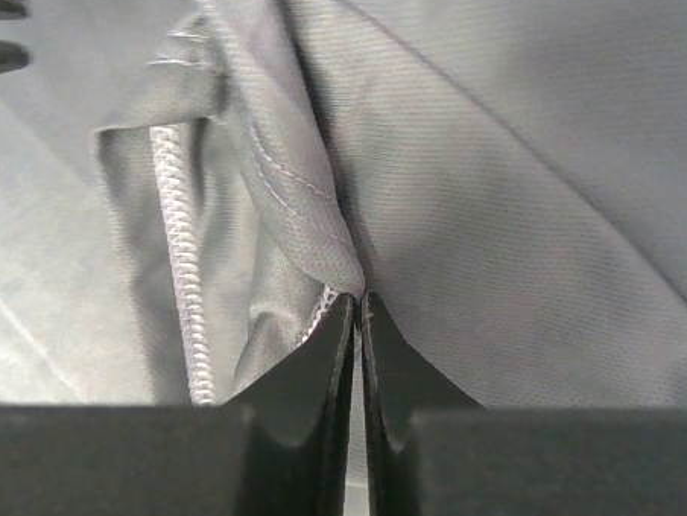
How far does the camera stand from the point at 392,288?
14.6 centimetres

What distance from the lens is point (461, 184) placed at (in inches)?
5.15

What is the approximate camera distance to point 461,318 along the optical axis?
0.472ft

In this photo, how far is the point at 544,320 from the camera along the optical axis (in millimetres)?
135

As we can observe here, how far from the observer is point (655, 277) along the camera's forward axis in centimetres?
12.2

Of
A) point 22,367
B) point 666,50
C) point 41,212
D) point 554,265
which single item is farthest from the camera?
point 22,367

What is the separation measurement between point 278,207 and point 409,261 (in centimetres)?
3.4

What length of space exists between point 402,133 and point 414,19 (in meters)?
0.02

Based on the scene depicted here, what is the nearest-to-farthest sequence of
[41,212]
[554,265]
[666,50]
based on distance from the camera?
[666,50] → [554,265] → [41,212]

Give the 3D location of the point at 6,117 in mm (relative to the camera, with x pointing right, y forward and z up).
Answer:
(-103, 183, 43)

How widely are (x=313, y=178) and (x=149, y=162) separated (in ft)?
0.18

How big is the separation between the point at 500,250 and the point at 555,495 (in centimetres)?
10.6

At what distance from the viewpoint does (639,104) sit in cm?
11.2

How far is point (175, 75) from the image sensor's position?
0.14m

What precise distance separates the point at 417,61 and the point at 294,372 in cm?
6.9

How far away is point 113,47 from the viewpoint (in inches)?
6.10

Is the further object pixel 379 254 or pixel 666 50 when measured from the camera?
pixel 379 254

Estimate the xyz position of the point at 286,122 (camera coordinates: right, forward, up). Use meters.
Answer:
(-0.012, 0.126, 0.029)

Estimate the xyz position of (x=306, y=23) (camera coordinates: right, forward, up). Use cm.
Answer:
(-0.8, 12.6, 5.0)

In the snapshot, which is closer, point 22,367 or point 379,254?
point 379,254

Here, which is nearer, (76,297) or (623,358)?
(623,358)

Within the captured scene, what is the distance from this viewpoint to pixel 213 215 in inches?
6.20

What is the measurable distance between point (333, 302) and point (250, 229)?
0.105 ft
